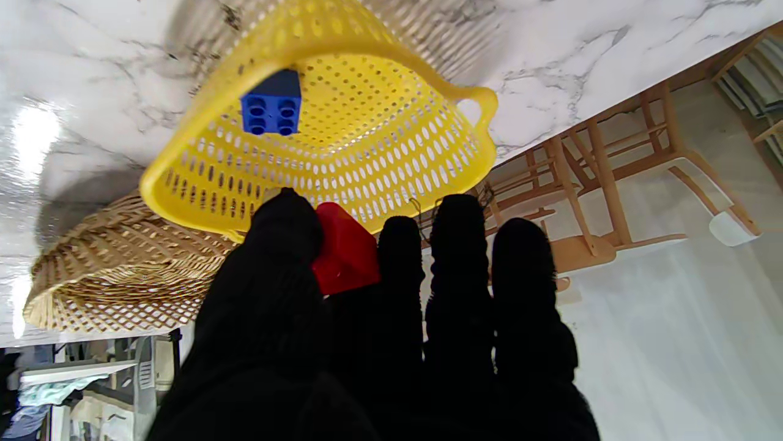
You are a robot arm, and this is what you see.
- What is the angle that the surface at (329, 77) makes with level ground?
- 4 degrees
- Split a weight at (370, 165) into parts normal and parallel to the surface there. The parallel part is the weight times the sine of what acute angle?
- 62 degrees
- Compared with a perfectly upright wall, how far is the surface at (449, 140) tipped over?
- 19 degrees
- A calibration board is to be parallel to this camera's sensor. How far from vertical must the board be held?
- 21 degrees
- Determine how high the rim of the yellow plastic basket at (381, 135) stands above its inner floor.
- 0.067 metres
